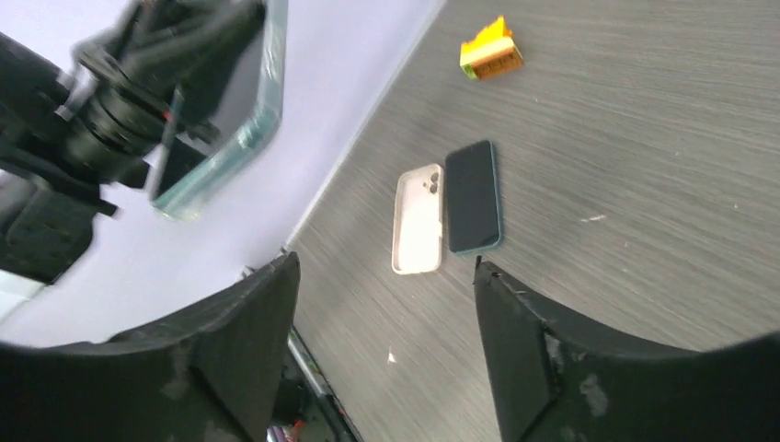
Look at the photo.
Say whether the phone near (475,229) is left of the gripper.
No
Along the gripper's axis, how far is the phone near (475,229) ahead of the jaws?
220 millimeters ahead.
